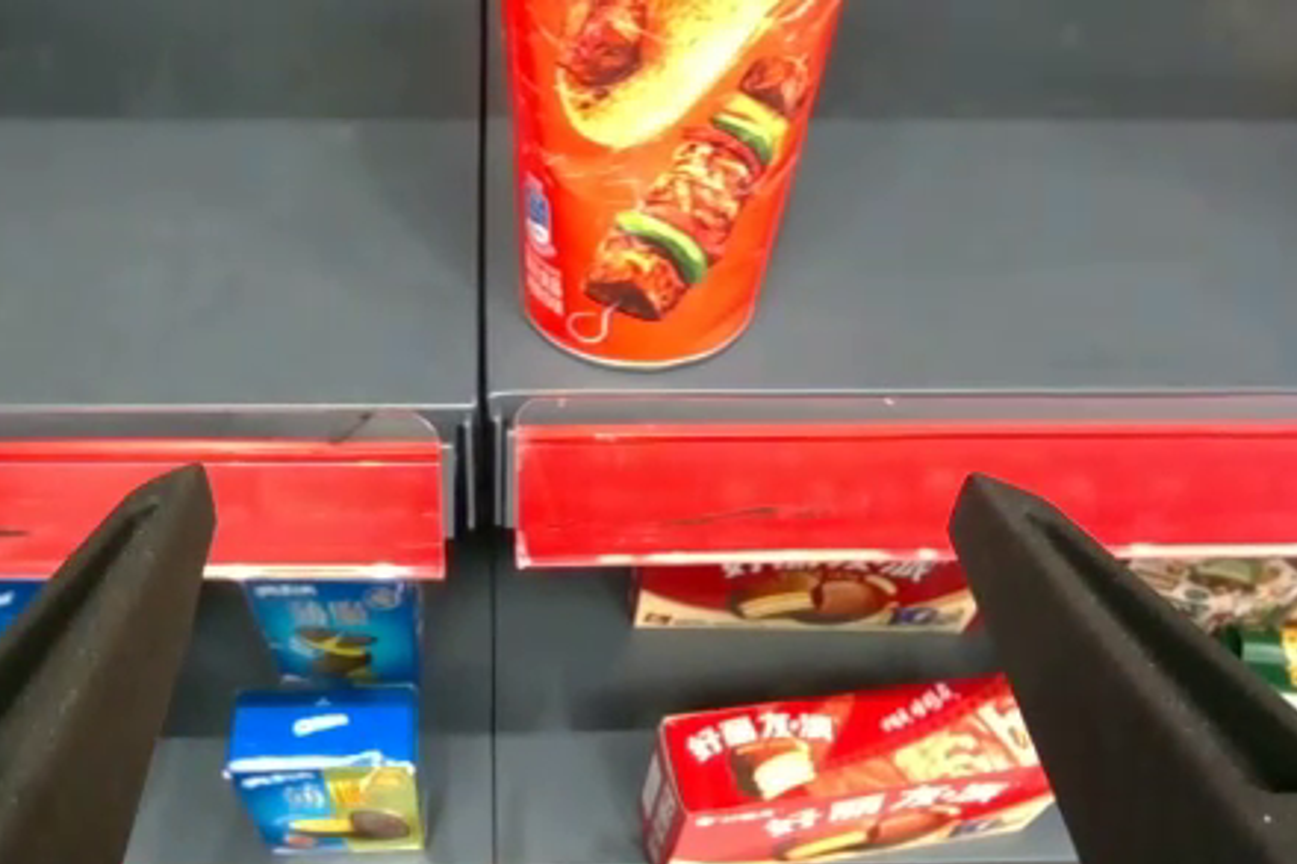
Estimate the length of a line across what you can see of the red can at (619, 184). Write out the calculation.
True size ≈ 6.6 cm
Opposite edges: (517, 184), (791, 184)
Apparent size = 791 - 517 = 274 px
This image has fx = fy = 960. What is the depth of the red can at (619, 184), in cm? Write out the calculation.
Depth = focal length · true size / apparent size = 960 · 6.6 / 274 = 23.1 cm
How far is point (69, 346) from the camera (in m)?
0.28
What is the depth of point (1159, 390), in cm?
25.2
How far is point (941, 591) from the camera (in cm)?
61.1
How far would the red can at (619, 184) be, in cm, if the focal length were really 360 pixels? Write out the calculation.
Depth = focal length · true size / apparent size = 360 · 6.6 / 274 = 8.7 cm
